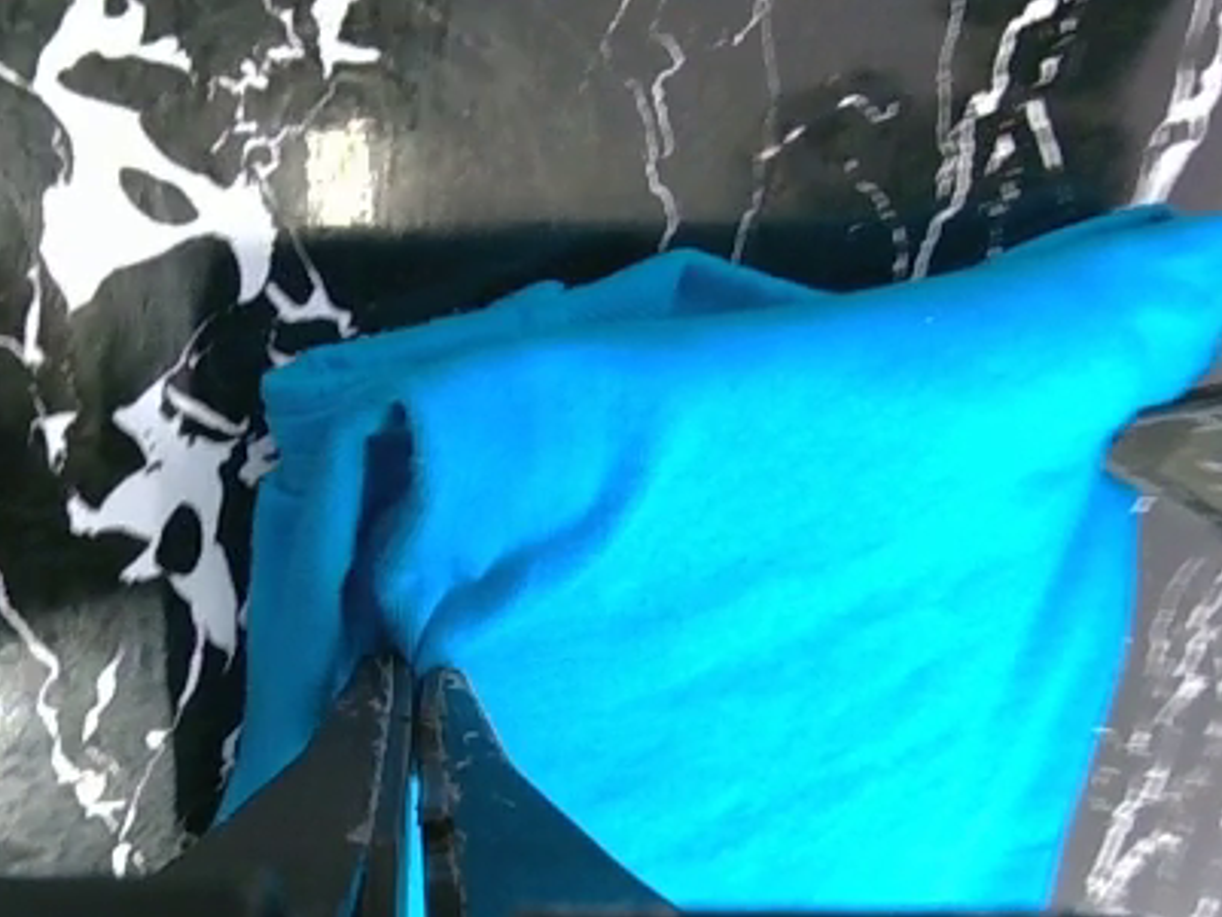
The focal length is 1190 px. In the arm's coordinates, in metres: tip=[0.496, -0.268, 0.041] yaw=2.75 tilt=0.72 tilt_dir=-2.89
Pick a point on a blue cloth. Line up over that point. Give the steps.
Blue cloth: pixel (766, 552)
Going straight down, the gripper lands at: (419, 686)
Offset right in the picture ≈ 0.059 m
Offset up in the picture ≈ 0.004 m
Picture right, in the arm's axes = (cos(yaw), sin(yaw)) = (cos(2.75), sin(2.75)) = (-0.924, 0.382)
Picture up, in the arm's axes = (-sin(yaw), cos(yaw)) = (-0.382, -0.924)
Move = offset right × picture right + offset up × picture up = 0.059 × (-0.924, 0.382) + 0.004 × (-0.382, -0.924) = (-0.056, 0.019) m
Goal = tip + move = (0.496, -0.268) + (-0.056, 0.019) = (0.440, -0.249) m
Length of the move = √((-0.056)² + 0.019²) = 0.059 m
Lined up already (within 0.02 m)? 0.059 ≥ 0.02, so no
